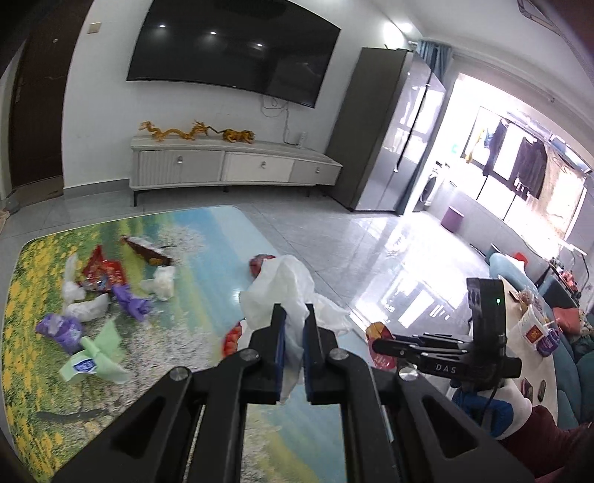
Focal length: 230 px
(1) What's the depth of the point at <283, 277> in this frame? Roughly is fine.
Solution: Looks like 13 cm.
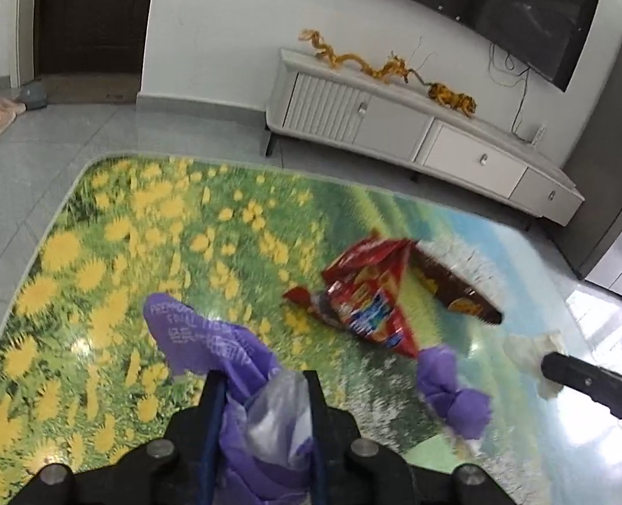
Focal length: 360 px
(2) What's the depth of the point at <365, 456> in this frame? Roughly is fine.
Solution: Looks like 7 cm.
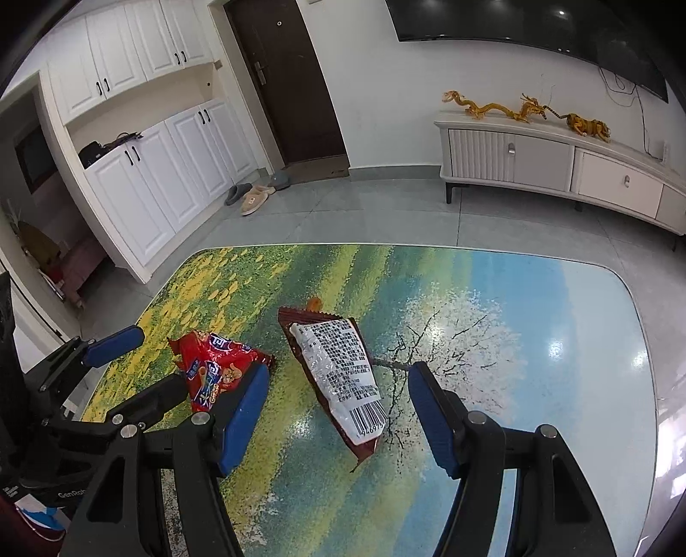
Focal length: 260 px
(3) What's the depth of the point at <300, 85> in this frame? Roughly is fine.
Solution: Looks like 165 cm.
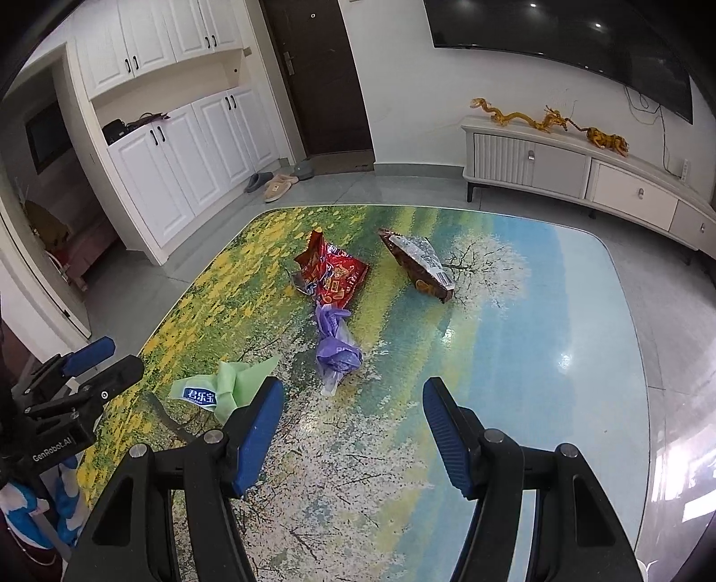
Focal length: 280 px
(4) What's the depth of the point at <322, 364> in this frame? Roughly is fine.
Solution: Looks like 20 cm.
